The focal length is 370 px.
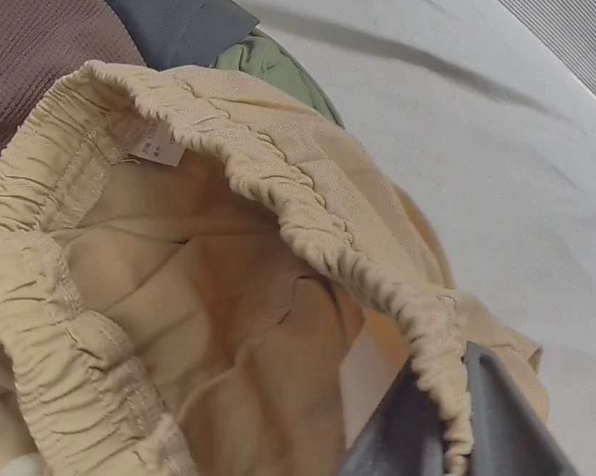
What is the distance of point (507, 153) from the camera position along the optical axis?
39.8 centimetres

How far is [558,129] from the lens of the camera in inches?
21.01

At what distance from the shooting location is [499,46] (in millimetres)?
570

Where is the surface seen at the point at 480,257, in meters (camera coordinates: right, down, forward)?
(0.153, 0.021, 0.299)

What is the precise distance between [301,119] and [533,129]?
499 mm

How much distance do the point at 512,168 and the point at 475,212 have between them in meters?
0.12

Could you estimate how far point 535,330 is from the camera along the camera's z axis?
289 millimetres

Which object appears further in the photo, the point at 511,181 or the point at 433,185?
the point at 511,181

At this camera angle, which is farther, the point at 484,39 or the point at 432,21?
the point at 484,39

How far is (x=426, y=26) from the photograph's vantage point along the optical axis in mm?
439

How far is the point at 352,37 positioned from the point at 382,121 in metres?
0.11

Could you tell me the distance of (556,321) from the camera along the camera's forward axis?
1.007 feet

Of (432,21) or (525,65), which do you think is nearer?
(432,21)

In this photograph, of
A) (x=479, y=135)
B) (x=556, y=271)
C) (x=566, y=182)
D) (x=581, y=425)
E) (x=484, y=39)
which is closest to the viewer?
(x=581, y=425)

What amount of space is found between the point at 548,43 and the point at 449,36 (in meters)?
0.87

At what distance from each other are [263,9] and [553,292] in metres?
0.39

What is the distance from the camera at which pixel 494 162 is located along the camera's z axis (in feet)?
1.23

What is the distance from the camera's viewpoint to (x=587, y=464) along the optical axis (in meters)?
0.25

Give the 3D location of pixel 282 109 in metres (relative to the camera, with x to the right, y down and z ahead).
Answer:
(-0.007, -0.043, 0.128)

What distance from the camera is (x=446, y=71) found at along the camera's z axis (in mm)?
409

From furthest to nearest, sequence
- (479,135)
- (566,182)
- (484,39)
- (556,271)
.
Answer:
(484,39)
(566,182)
(479,135)
(556,271)

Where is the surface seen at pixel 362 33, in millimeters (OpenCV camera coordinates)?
(57, -214, 355)

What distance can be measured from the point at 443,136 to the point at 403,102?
55 mm
